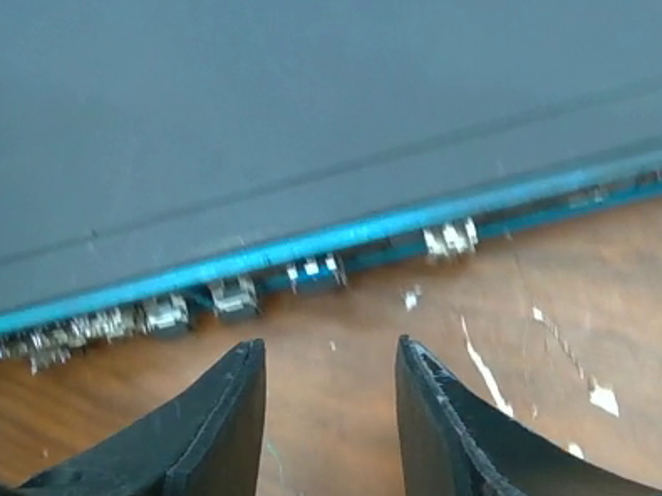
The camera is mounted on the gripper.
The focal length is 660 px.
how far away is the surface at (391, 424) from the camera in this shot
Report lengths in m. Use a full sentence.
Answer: From where the picture was taken, the surface at (391, 424) is about 0.204 m away.
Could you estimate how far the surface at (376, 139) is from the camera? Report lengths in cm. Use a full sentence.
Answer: The z-distance from the camera to the surface at (376, 139) is 18.3 cm.
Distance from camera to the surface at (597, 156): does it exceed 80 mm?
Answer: yes
